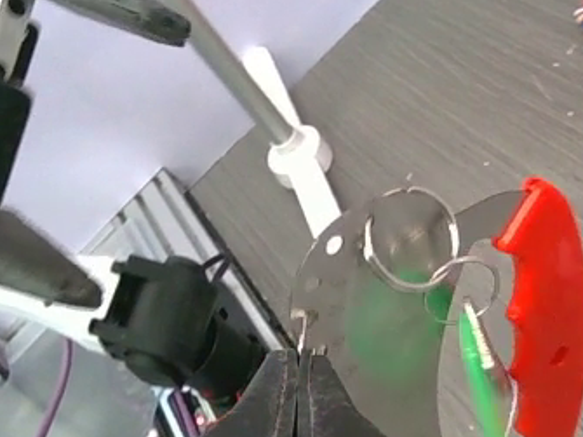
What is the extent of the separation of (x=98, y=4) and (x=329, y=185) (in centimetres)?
50.0

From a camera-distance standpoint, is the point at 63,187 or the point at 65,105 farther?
the point at 63,187

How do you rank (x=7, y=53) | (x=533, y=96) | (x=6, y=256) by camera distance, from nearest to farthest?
(x=6, y=256), (x=7, y=53), (x=533, y=96)

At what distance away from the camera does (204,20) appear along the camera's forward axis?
0.553m

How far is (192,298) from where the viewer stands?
489 millimetres

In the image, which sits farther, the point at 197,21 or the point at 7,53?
the point at 197,21

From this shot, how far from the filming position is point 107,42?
0.710 meters

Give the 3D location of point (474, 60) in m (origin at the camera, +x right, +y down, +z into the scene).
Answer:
(0.164, -0.141, 0.625)

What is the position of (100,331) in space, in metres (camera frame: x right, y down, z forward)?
(-0.132, 0.078, 0.468)

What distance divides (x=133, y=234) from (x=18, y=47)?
1.929ft

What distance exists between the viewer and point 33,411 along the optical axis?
0.723 metres

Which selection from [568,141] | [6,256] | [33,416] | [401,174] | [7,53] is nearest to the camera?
[6,256]

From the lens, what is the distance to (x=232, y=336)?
547 millimetres

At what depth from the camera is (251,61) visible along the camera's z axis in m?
0.777

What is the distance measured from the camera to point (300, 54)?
808 mm

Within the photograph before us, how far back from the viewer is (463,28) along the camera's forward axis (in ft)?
2.144

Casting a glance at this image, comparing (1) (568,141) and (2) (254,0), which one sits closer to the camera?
(1) (568,141)

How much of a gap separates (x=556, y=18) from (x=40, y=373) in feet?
2.066

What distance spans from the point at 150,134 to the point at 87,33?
0.436 feet

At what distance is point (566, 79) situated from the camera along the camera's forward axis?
553 millimetres

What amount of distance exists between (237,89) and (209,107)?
8.25 inches

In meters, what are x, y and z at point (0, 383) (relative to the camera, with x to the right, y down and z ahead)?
(-0.338, 0.193, 0.786)

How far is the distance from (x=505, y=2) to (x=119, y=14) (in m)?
0.560
